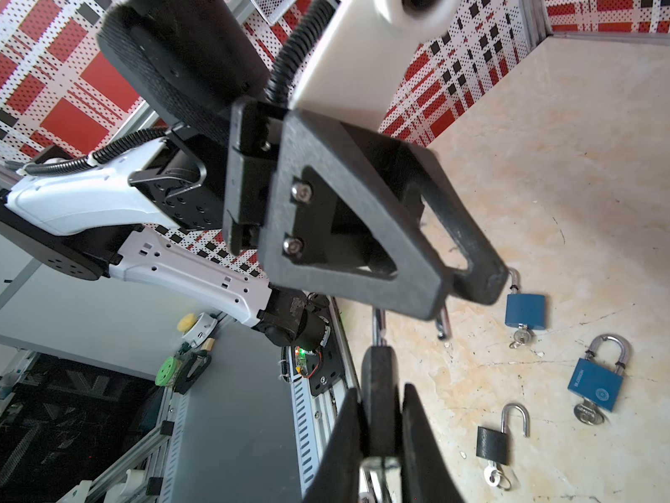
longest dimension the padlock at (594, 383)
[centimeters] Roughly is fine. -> 7 cm
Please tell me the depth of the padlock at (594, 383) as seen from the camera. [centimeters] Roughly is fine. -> 28 cm
